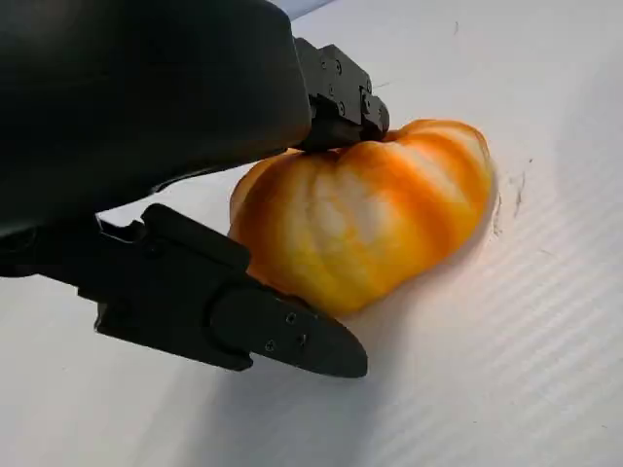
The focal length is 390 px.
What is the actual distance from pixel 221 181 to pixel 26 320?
163mm

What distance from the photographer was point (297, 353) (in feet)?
0.33

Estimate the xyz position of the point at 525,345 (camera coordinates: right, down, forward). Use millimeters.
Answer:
(56, 30, 101)

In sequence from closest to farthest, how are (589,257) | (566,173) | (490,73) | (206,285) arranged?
(206,285) → (589,257) → (566,173) → (490,73)

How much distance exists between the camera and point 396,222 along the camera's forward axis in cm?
11.9

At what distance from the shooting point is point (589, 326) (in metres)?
0.10

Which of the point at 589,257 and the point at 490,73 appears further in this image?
the point at 490,73

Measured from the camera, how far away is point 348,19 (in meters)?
0.35

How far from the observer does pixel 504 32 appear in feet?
0.69

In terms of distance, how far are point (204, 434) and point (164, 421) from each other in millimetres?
22

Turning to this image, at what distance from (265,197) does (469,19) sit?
7.86 inches

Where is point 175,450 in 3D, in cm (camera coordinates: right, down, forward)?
(-5.0, 7.6, 13.3)

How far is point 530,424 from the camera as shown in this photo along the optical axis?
9.0cm

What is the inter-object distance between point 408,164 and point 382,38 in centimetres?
20.6

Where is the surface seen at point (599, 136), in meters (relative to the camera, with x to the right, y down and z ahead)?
(0.100, -0.035, 0.134)

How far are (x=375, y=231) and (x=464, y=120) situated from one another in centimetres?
9.2

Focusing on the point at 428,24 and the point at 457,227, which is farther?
the point at 428,24

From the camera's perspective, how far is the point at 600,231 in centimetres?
11.2

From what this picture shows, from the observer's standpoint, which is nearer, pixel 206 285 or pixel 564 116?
pixel 206 285

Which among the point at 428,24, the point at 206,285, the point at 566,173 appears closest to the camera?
the point at 206,285

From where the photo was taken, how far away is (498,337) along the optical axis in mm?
106

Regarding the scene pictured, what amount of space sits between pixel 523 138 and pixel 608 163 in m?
0.03

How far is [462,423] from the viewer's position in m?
0.10
